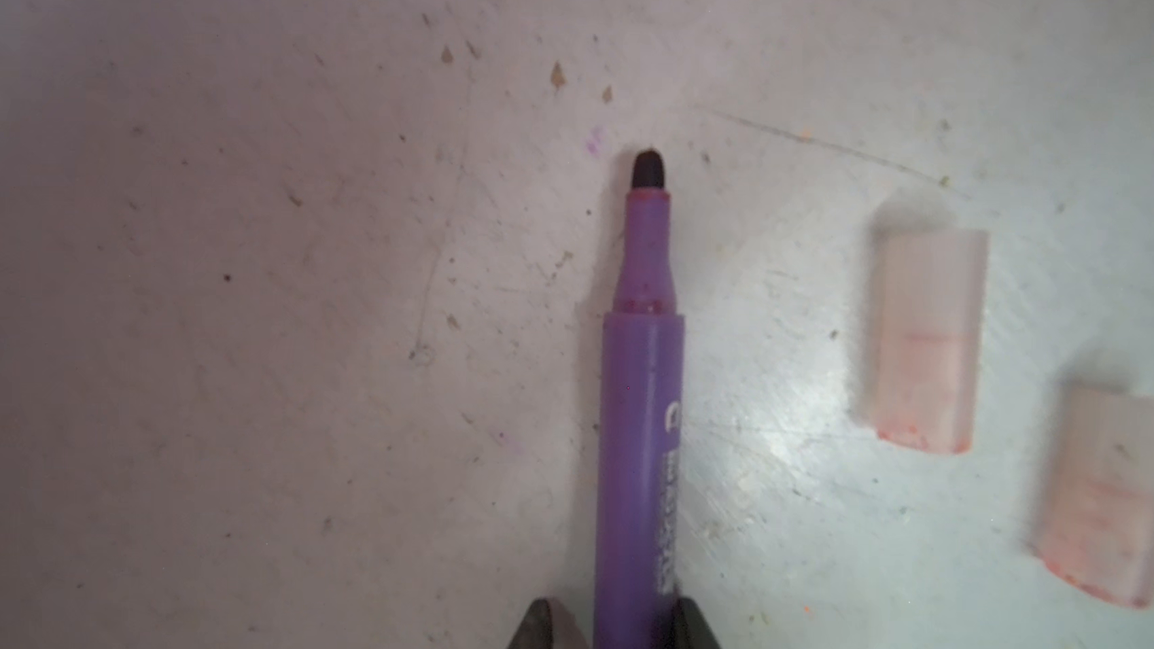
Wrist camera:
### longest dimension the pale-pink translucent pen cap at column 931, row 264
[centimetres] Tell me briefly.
Best guess, 3.8 cm.

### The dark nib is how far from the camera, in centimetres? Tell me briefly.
Depth: 8.2 cm.

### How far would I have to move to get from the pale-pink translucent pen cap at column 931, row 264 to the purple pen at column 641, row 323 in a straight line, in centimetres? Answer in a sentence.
I get 5.7 cm.

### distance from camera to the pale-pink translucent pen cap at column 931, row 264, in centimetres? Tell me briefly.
Around 8.6 cm.

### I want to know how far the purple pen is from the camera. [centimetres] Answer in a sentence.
The purple pen sits about 7.7 cm away.

